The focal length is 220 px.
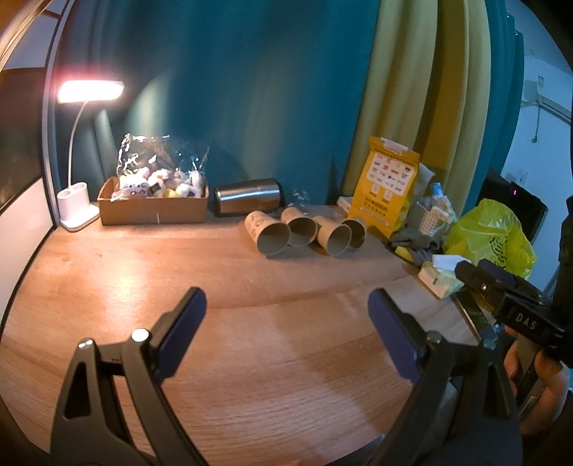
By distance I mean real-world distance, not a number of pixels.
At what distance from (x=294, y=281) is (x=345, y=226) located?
0.166 metres

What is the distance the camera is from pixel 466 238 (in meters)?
0.408

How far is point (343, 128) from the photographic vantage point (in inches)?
23.33

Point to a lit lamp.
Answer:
[77, 212]

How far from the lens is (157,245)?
0.372 m

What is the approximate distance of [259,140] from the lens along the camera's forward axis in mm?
539

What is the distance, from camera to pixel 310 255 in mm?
462

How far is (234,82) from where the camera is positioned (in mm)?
422

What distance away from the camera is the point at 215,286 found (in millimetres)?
332

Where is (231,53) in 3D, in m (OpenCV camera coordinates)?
(-0.125, -0.411, 0.371)

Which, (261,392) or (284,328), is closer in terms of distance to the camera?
(261,392)

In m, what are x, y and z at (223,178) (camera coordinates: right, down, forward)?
(-0.169, -0.147, 0.570)

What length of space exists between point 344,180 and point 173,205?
54.0 cm

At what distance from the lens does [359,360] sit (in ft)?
0.861

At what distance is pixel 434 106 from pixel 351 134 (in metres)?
0.365

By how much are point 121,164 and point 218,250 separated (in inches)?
11.46

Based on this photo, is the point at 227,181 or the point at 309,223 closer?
the point at 309,223

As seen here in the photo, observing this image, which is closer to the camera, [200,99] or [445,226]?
[200,99]
